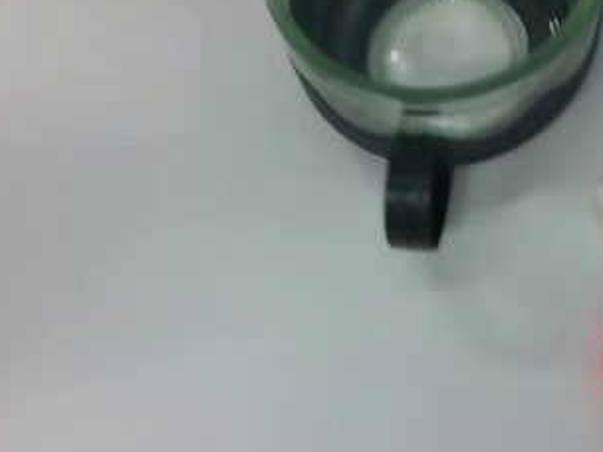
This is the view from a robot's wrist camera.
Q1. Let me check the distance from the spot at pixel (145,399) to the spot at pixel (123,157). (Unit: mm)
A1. 67

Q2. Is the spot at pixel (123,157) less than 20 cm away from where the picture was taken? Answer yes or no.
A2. No

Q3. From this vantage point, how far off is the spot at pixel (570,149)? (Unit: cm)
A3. 29.9

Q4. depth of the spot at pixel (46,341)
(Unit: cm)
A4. 30.5

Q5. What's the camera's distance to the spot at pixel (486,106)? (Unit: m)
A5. 0.270

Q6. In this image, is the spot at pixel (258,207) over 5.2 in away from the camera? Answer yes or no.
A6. Yes

